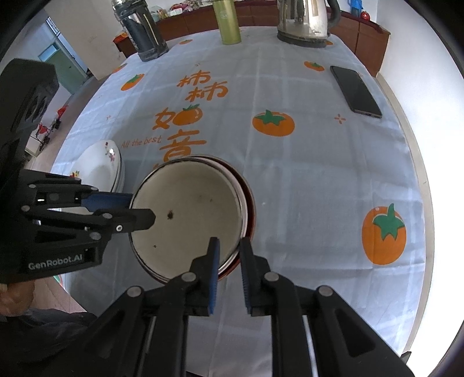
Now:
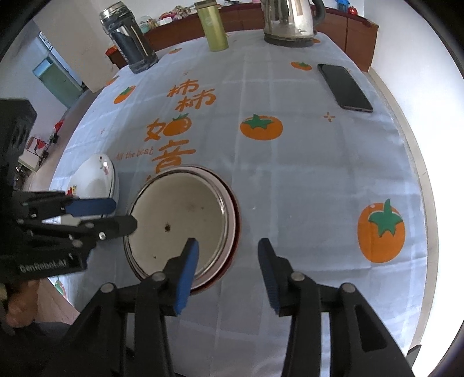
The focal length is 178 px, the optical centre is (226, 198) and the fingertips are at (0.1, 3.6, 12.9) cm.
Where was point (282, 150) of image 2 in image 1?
[294, 148]
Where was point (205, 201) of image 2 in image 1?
[216, 192]
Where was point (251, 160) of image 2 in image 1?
[263, 156]
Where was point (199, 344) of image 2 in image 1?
[201, 339]
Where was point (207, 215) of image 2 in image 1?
[216, 208]
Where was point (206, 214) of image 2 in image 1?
[215, 207]
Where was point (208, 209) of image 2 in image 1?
[217, 201]
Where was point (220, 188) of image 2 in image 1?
[233, 180]
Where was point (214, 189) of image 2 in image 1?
[228, 180]
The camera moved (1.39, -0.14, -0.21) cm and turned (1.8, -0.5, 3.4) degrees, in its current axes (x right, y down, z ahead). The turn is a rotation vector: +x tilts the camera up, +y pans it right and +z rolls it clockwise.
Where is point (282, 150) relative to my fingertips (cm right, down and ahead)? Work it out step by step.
Match in image 1: (294, 148)
Lens distortion: too large to triangulate
Estimated depth ≈ 22.5 cm
Right of the camera ≈ 7.5 cm
Down from the camera ≈ -6.4 cm
Offset = (right, down, depth) - fingertips = (7.5, -6.4, 22.5) - (0.1, 3.6, 12.9) = (7.4, -10.0, 9.6) cm
Between the fingers? no
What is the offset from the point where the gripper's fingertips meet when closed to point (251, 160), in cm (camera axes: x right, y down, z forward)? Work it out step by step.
Match in image 1: (263, 156)
Lens distortion: too large to triangulate
Estimated depth ≈ 23.0 cm
Right of the camera = (x - centre x) * depth / focal length = (251 - 226) * 23.0 / 178 = 3.2 cm
Down from the camera = (y - centre y) * depth / focal length = (160 - 198) * 23.0 / 178 = -4.9 cm
Offset = (right, down, depth) - fingertips = (3.2, -4.9, 23.0) - (0.1, 3.6, 12.9) = (3.1, -8.5, 10.1) cm
Between the fingers? no
